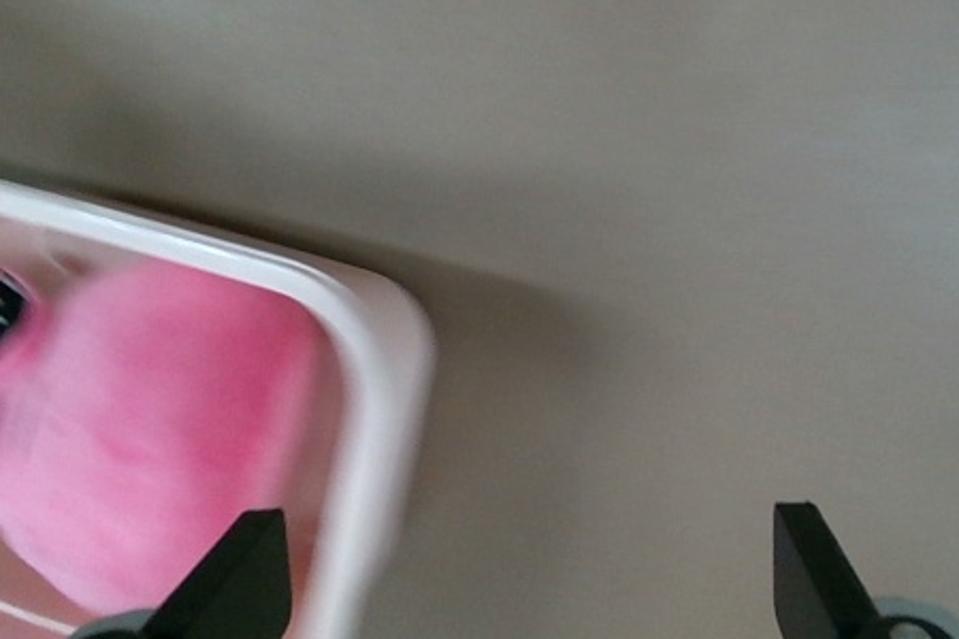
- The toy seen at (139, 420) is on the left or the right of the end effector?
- Left.
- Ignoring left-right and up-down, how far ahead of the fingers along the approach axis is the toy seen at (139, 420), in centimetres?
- 23.4 centimeters.
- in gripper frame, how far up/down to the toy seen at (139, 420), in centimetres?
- Down 6.6 centimeters.
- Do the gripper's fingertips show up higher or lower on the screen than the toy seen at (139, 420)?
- Lower.
